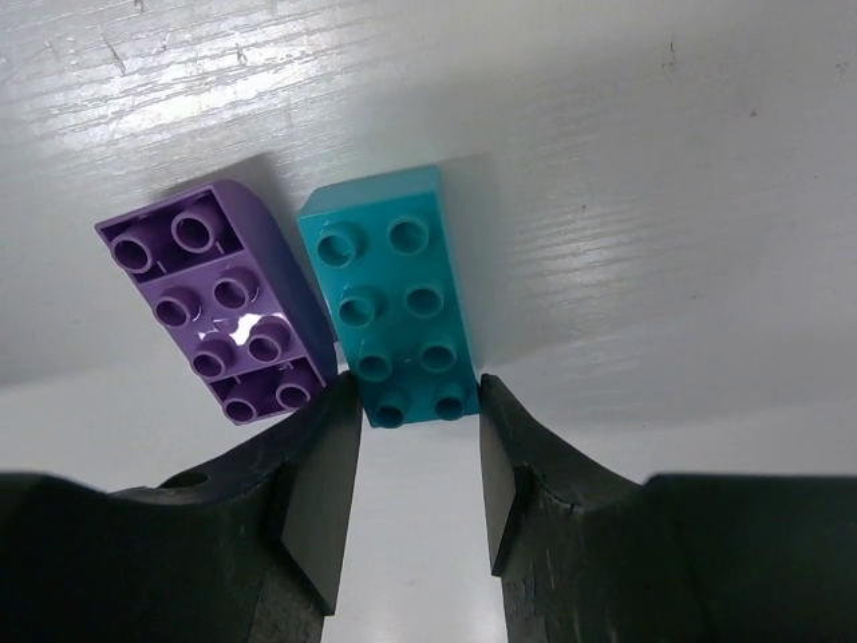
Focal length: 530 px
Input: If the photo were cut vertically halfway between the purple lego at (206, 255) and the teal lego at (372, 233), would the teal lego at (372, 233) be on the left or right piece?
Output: Right.
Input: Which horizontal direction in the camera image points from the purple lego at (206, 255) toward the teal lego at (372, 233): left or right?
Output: Right.
